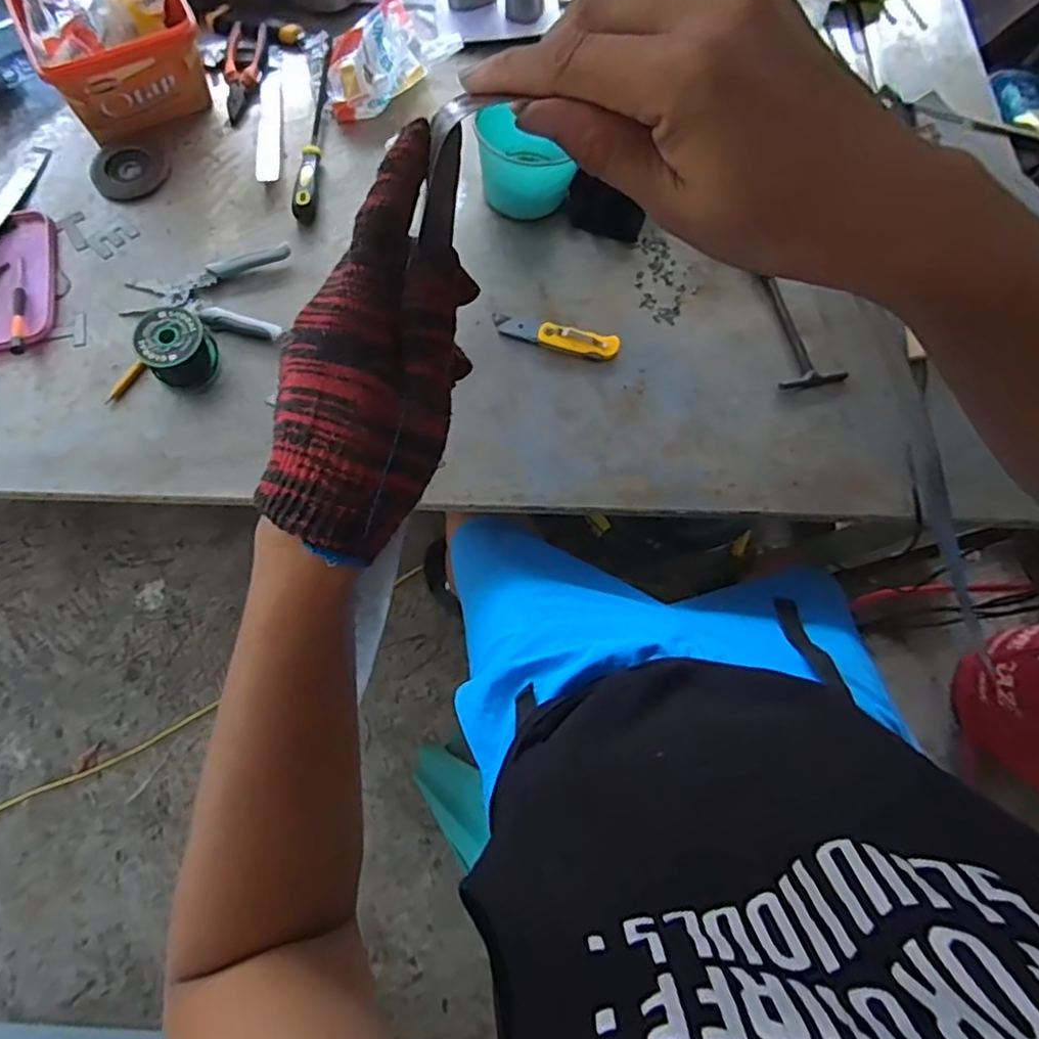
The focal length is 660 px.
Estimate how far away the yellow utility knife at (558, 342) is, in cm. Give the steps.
Edge pixels: (495, 325), (619, 352)
True size parallel to the image plane ≈ 14.4 cm
Apparent size = sqrt((619 - 495)^2 + (352 - 325)^2) = 127 px
Depth = focal length * true size / apparent size = 660 * 14.4 / 127 = 74.8 cm
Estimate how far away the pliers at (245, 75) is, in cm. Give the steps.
Edge pixels: (243, 28), (229, 124)
True size parallel to the image plane ≈ 13.1 cm
Apparent size = sqrt((243 - 229)^2 + (124 - 28)^2) = 97 px
Depth = focal length * true size / apparent size = 660 * 13.1 / 97 = 89.1 cm
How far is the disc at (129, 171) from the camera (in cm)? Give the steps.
Edge pixels: (89, 172), (168, 172)
True size parallel to the image plane ≈ 10.1 cm
Apparent size = 168 - 89 = 79 px
Depth = focal length * true size / apparent size = 660 * 10.1 / 79 = 84.4 cm
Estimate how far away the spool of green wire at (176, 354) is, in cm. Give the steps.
Edge pixels: (134, 348), (218, 349)
True size parallel to the image plane ≈ 9.1 cm
Apparent size = sqrt((218 - 134)^2 + (349 - 348)^2) = 84 px
Depth = focal length * true size / apparent size = 660 * 9.1 / 84 = 71.5 cm
